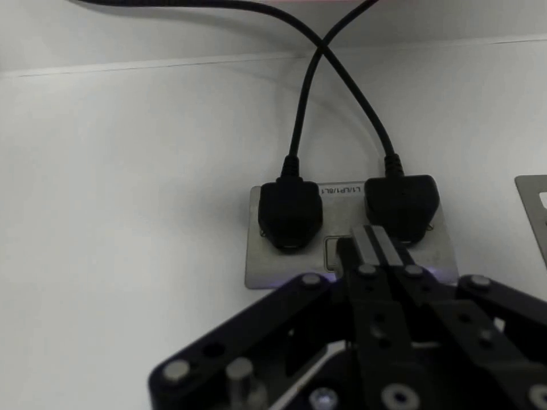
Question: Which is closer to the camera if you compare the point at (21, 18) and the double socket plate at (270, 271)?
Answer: double socket plate at (270, 271)

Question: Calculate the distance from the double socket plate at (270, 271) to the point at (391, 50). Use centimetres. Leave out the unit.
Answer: 25.9

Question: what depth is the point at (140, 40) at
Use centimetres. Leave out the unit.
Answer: 39.6

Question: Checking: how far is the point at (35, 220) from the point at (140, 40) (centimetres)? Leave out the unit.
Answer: 19.9

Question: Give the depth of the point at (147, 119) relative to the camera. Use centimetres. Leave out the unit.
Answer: 37.7

